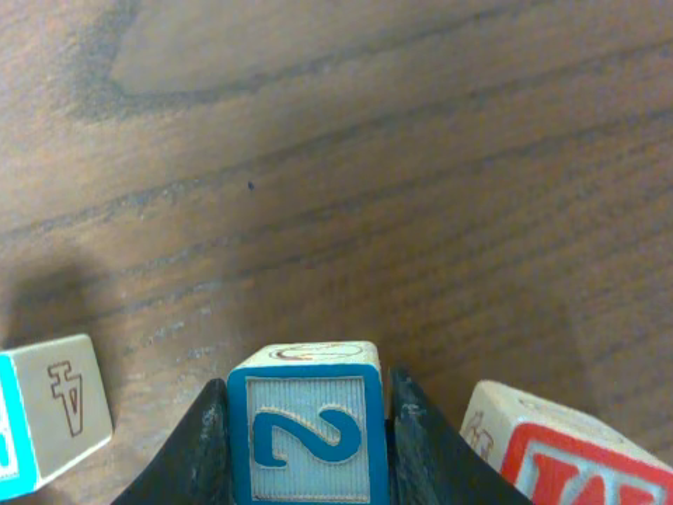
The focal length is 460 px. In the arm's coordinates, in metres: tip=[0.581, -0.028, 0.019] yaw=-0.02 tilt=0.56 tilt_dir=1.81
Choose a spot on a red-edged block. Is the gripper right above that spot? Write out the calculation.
Red-edged block: at (572, 463)
Where the gripper would land: (294, 417)
Error right in the picture ≈ 0.051 m
Error up in the picture ≈ -0.004 m
Picture right, in the arm's axes = (cos(yaw), sin(yaw)) = (cos(-0.02), sin(-0.02)) = (1.000, -0.020)
Picture up, in the arm's axes = (-sin(yaw), cos(yaw)) = (0.020, 1.000)
Move = error right × picture right + error up × picture up = 0.051 × (1.000, -0.020) + (-0.004) × (0.020, 1.000) = (0.051, -0.005) m
Goal = tip + move = (0.581, -0.028) + (0.051, -0.005) = (0.632, -0.033) m
Distance to move = √(0.051² + (-0.005)²) = 0.051 m
Lined up (within 0.02 m)? 0.051 ≥ 0.02, so no
